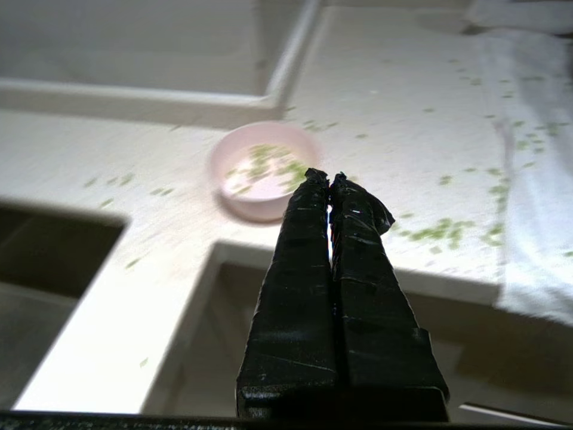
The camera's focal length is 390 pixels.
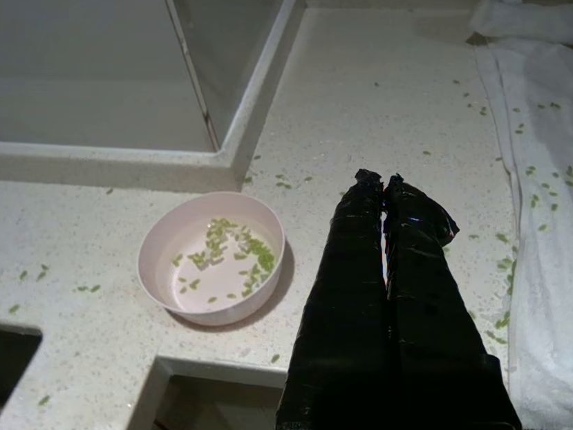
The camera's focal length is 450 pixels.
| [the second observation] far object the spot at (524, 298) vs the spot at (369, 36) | spot at (369, 36) |
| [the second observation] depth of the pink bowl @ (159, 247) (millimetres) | 398 |
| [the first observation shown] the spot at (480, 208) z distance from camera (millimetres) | 402 |
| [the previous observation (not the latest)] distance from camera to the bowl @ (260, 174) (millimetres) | 433 |
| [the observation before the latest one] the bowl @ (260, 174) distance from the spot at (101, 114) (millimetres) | 263 |
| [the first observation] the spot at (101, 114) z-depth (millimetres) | 535 |
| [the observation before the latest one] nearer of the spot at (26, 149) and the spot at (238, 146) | spot at (238, 146) |
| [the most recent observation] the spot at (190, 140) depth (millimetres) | 447 |
